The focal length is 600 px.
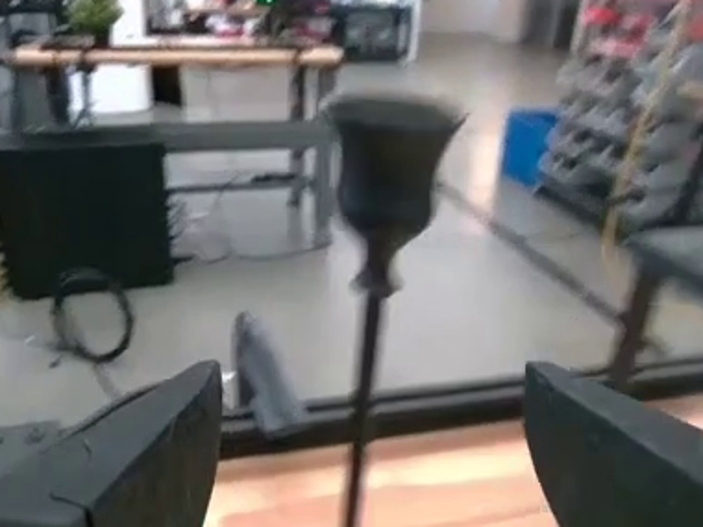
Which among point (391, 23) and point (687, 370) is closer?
point (687, 370)

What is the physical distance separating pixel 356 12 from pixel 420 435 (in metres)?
5.12

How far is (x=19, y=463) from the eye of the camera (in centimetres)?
27.4

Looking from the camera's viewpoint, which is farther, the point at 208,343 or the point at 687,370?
the point at 208,343

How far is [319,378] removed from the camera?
1.85 m

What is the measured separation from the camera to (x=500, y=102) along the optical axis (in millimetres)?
5143

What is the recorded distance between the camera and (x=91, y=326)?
201.1cm

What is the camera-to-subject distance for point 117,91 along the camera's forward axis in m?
3.62

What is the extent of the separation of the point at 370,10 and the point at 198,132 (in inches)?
125.17

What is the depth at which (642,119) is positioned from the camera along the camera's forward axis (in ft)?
9.33

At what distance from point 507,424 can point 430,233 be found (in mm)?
2697

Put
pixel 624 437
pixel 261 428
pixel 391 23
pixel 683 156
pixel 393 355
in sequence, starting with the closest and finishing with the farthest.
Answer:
pixel 624 437
pixel 261 428
pixel 393 355
pixel 683 156
pixel 391 23

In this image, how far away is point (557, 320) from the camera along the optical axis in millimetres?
2307

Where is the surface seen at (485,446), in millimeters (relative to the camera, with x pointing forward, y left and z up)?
(338, -75, -104)

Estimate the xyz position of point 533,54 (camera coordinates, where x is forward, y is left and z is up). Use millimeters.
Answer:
(5476, -1612, 1853)

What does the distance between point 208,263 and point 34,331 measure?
76.6cm

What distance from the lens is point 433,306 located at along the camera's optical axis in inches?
92.69
